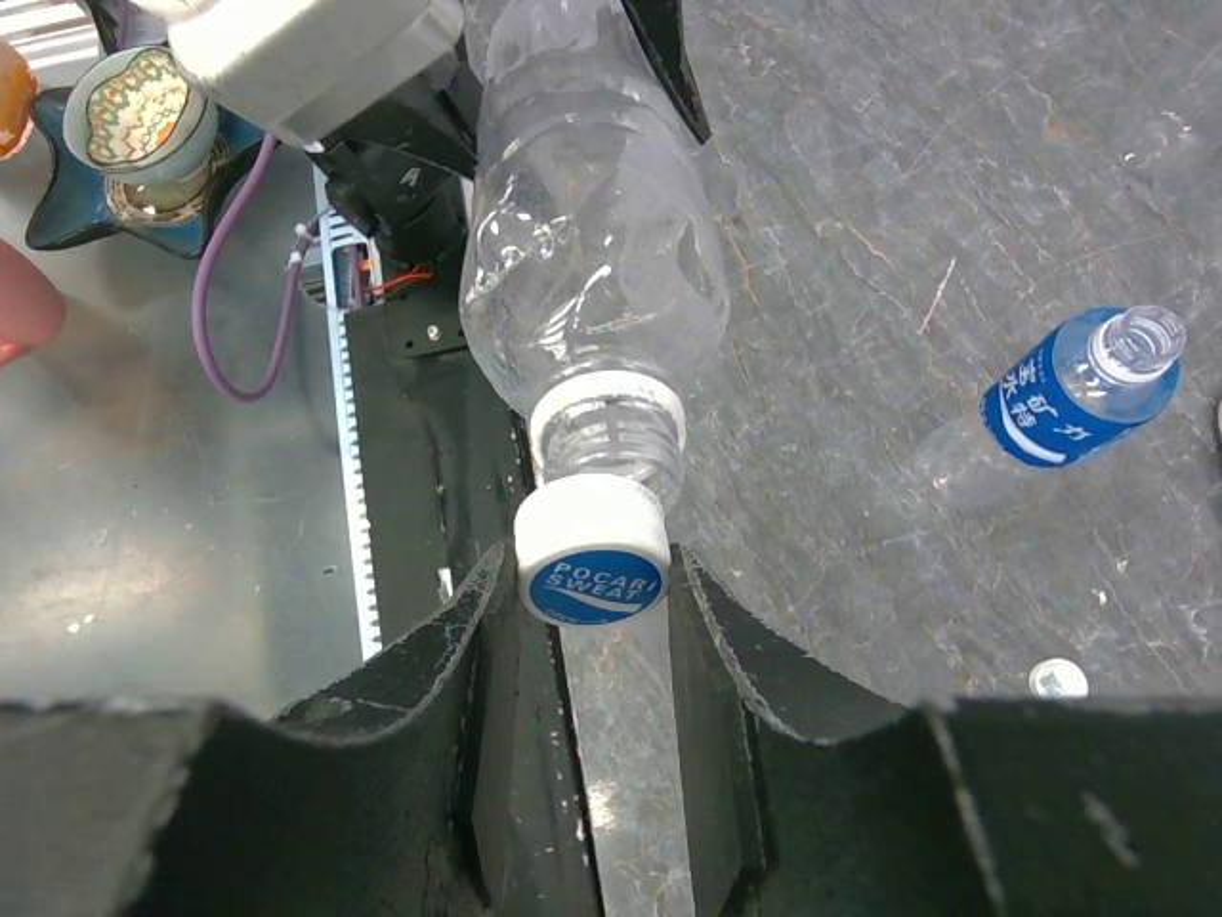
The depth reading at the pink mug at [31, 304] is 552 mm.
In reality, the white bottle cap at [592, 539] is 27 mm wide.
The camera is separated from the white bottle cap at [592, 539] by 129 mm.
